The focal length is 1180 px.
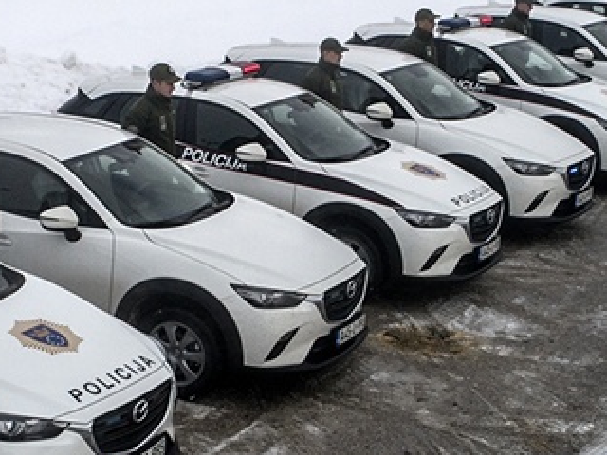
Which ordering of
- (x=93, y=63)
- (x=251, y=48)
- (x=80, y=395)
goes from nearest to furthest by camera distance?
(x=80, y=395), (x=251, y=48), (x=93, y=63)

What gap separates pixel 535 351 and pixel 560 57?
22.2ft

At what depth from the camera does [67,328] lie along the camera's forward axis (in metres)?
6.26

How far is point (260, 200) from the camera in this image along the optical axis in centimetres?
963

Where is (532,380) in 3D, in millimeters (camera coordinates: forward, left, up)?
(8264, -1552, -1039)

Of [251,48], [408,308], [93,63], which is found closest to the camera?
[408,308]

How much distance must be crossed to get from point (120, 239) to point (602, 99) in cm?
701

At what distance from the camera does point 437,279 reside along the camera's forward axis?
9.36 metres

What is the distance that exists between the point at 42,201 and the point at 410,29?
21.3 feet

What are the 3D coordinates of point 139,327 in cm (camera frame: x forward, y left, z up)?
(765, 106, -65)

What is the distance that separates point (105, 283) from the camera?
7.74m

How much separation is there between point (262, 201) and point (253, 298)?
1.98 meters

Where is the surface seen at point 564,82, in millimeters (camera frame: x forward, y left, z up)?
(13184, -2847, 1593)

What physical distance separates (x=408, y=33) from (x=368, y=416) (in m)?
6.73

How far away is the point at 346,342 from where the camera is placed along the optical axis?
7.87 metres

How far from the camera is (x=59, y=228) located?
7.63m

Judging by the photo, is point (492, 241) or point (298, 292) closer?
point (298, 292)

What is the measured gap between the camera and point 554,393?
8074 mm

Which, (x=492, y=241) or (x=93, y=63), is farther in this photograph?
(x=93, y=63)

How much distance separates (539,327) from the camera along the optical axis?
925 cm

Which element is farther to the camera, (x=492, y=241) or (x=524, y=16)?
(x=524, y=16)

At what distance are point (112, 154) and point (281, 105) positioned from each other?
2089 millimetres

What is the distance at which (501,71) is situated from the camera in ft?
42.6
